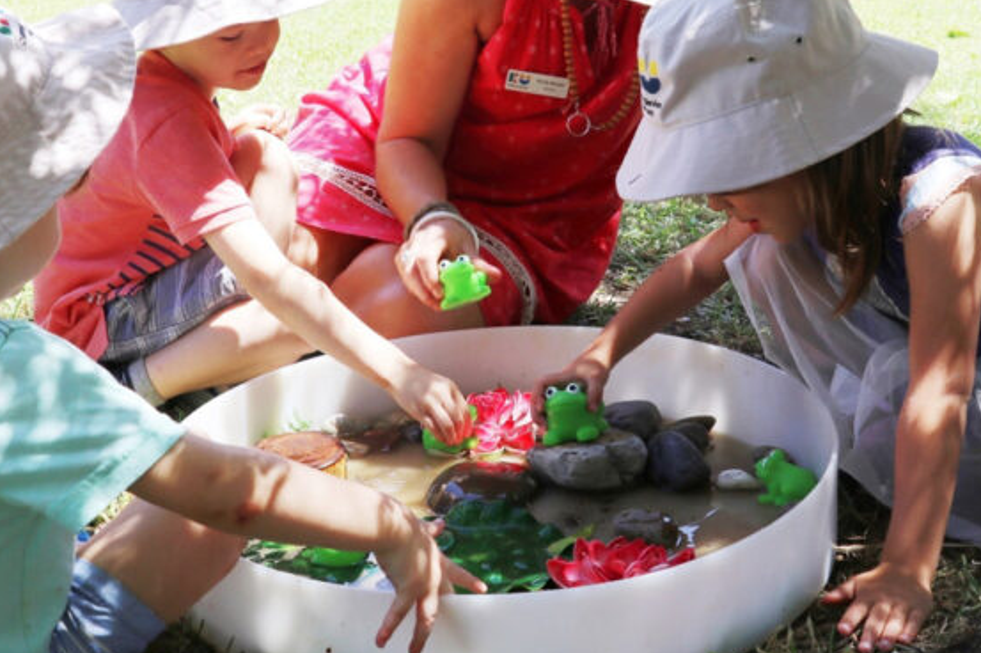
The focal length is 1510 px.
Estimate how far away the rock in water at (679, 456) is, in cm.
249.4
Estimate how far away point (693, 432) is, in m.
2.63
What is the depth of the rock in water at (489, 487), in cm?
246.5
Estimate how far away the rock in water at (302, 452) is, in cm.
257.6
